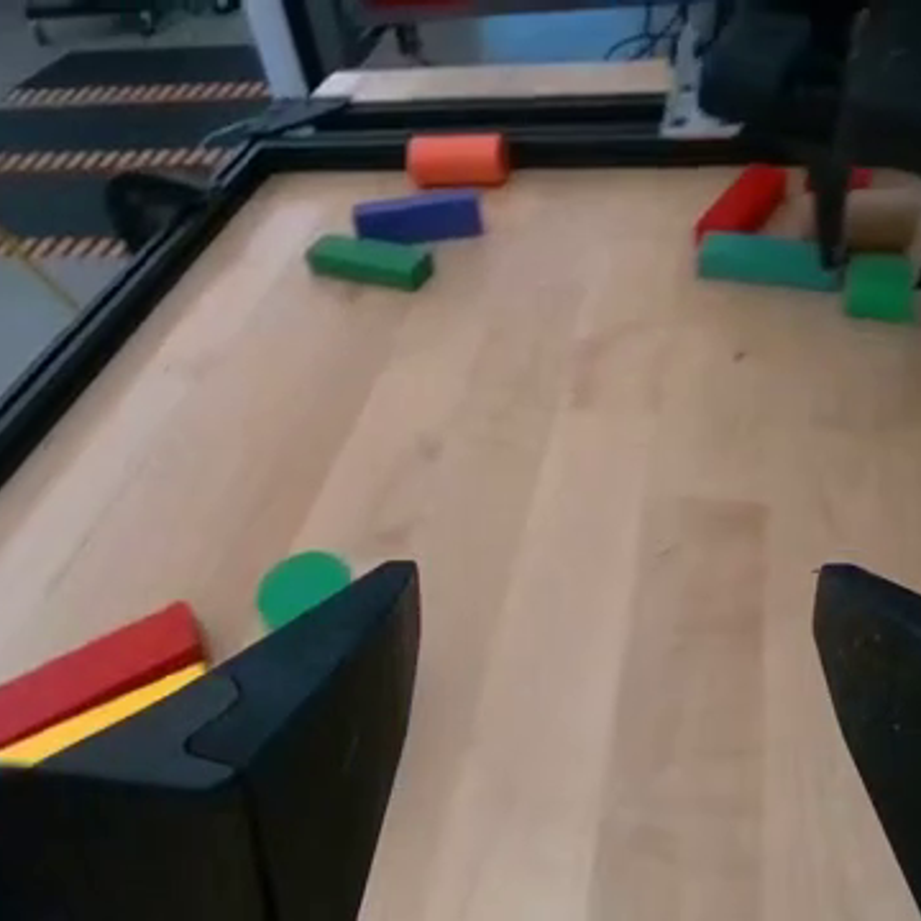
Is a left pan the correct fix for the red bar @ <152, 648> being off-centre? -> yes
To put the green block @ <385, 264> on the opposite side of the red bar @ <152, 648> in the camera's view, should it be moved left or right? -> left
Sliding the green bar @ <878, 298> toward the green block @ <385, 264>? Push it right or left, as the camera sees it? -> left
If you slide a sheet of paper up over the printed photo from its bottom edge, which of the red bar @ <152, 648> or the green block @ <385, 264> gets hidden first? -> the red bar
